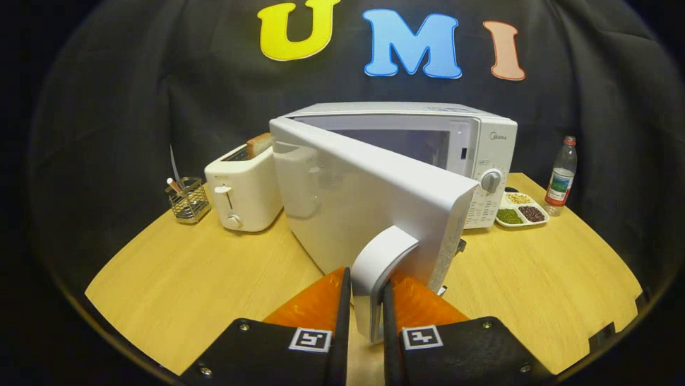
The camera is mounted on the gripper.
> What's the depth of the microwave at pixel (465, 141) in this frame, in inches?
roughly 12.6 inches
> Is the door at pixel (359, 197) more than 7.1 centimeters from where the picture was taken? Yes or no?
yes
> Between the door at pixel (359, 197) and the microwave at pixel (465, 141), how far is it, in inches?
roughly 10.2 inches
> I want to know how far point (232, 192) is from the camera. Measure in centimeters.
roughly 41.5 centimeters
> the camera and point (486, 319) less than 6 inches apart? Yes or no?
yes
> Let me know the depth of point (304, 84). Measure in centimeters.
roughly 70.3 centimeters
